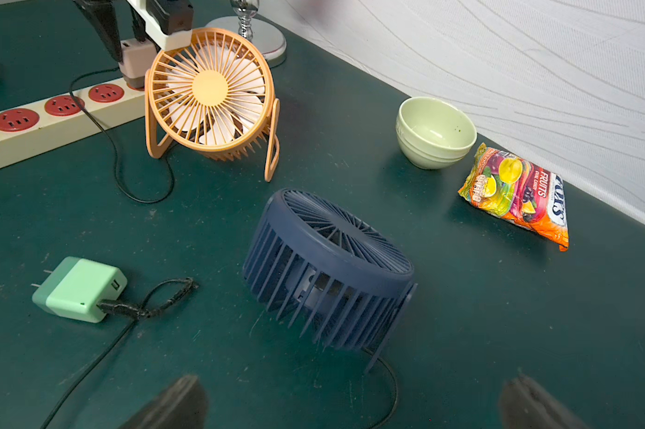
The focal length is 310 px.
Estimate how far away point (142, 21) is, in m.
0.353
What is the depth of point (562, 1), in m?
0.444
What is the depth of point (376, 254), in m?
0.244
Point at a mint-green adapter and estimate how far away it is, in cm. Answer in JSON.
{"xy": [84, 281], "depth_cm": 26.0}
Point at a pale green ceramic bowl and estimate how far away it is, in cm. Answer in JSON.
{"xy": [435, 130], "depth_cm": 49.7}
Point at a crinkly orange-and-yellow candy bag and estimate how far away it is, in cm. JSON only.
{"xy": [512, 188], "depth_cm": 43.2}
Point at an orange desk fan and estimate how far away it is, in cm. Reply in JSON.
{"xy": [212, 101], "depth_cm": 35.4}
